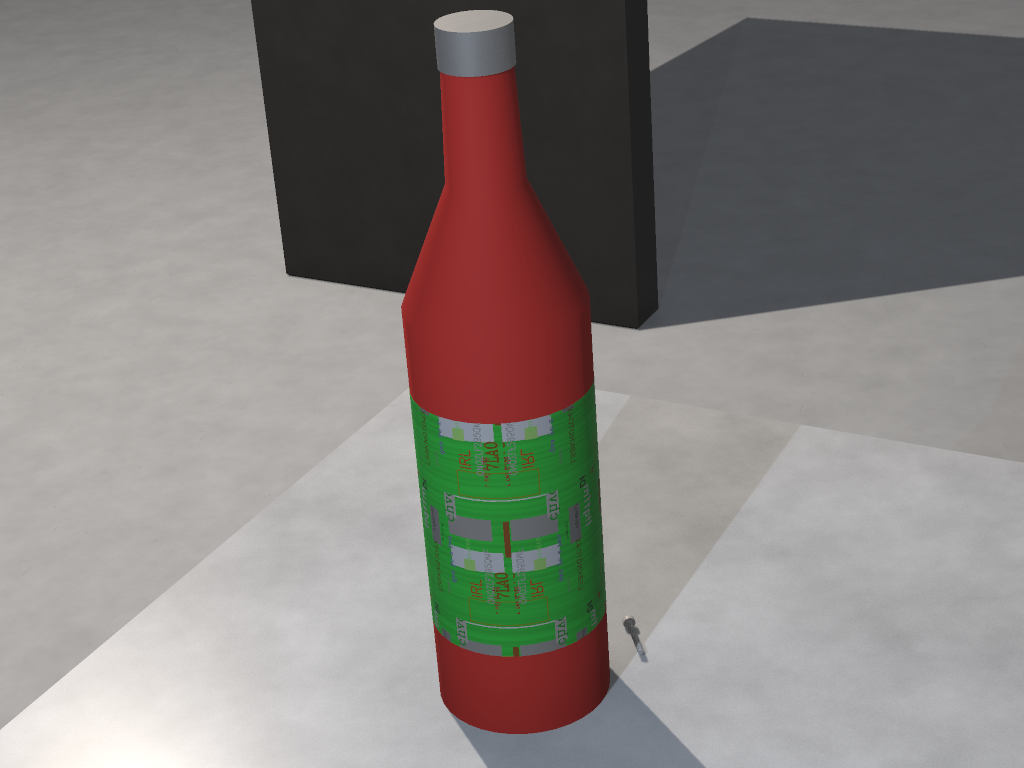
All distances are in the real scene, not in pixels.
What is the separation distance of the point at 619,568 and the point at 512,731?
0.138m

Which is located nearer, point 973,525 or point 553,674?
point 553,674

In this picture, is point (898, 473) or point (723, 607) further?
point (898, 473)

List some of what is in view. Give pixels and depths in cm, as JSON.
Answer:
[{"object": "bolt", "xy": [630, 625], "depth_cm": 88.0}]

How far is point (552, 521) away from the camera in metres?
0.777

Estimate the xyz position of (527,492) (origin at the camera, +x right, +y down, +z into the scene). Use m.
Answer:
(0.006, 0.043, 0.767)

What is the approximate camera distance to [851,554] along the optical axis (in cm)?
92.9

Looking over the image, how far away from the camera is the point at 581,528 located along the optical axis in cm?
78.9

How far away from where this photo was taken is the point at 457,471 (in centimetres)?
76.7

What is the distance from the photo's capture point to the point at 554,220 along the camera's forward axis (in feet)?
8.476

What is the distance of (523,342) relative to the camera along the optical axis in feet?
2.422

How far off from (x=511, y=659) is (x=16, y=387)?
188.9cm

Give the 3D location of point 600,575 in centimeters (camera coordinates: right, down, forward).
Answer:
(3.8, 8.1, 81.3)

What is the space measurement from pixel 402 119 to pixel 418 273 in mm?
1905

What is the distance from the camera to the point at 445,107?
72.7cm

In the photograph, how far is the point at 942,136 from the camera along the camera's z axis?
125.99 inches

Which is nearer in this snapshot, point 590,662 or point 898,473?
point 590,662

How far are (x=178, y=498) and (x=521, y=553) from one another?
5.048 ft
